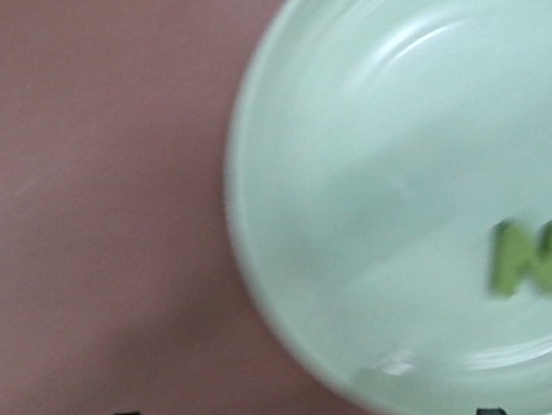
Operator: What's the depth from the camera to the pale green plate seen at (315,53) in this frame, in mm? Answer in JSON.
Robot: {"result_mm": 204}
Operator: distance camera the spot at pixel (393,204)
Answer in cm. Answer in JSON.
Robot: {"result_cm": 21.8}
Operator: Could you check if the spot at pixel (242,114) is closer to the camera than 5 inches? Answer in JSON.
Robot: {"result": false}
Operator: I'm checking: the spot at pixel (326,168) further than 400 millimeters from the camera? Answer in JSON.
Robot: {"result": false}
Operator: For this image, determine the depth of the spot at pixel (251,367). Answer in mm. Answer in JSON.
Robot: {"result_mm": 241}
